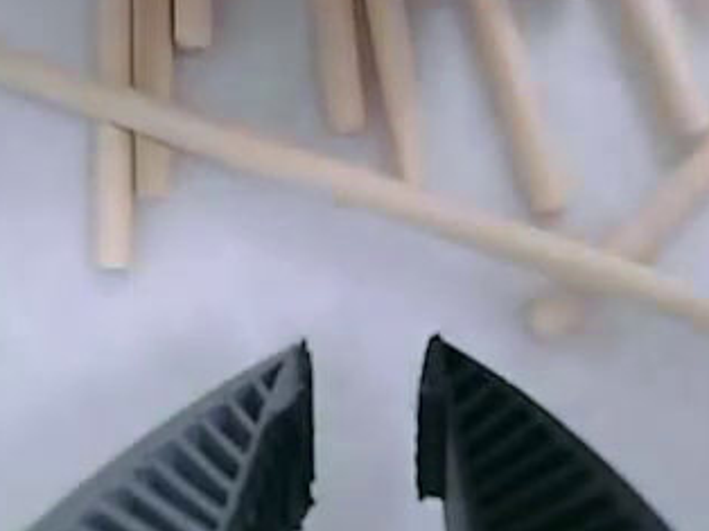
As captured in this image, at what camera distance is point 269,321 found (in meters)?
0.18

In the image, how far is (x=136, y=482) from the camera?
0.11 metres

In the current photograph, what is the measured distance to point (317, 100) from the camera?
7.14 inches

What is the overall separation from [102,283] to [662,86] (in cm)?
10.2

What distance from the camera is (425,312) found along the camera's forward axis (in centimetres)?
17.7

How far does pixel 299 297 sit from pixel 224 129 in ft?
0.10

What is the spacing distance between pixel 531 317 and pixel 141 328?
0.221 ft

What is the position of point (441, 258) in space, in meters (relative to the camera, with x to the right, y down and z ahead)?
(0.015, -0.001, 0.177)

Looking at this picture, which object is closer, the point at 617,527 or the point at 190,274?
the point at 617,527

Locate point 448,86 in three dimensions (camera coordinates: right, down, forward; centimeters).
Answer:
(1.7, -3.1, 17.9)

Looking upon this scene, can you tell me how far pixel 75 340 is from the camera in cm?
18.1

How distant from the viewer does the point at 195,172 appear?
0.595ft

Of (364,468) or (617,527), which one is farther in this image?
(364,468)

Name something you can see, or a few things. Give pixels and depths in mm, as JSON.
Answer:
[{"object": "chopsticks", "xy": [504, 57], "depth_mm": 174}]

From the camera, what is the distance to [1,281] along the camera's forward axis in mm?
182

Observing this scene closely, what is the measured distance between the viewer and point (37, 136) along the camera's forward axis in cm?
18.2

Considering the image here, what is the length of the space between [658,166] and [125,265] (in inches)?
3.67
